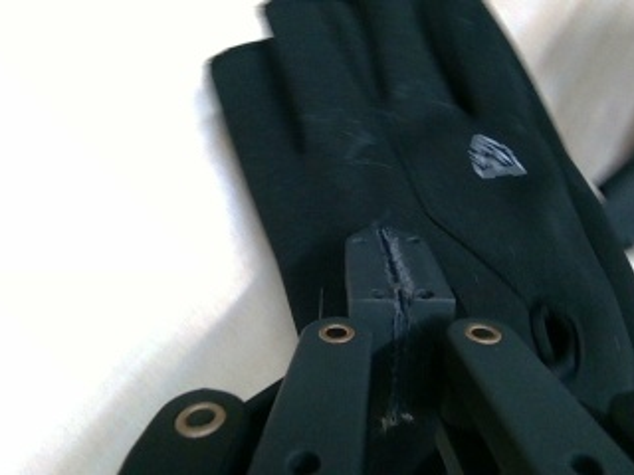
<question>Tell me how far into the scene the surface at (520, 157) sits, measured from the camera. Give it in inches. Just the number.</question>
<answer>4.3</answer>
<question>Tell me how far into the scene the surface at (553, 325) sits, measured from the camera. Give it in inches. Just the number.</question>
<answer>3.6</answer>
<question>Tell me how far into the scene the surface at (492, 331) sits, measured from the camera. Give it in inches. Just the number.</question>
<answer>2.6</answer>
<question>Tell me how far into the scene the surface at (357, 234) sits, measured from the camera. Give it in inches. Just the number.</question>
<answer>3.8</answer>
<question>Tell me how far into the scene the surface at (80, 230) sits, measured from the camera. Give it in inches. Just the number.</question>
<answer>4.9</answer>
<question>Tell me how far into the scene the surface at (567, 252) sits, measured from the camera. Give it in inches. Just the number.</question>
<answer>3.9</answer>
